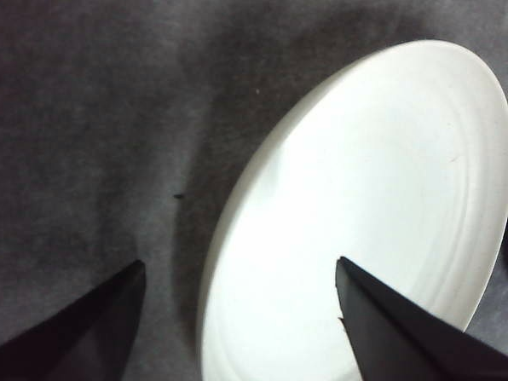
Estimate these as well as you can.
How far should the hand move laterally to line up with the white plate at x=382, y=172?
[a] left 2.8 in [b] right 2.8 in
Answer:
[b] right 2.8 in
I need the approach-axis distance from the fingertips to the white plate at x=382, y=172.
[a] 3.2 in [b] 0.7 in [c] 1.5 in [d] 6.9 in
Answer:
[a] 3.2 in
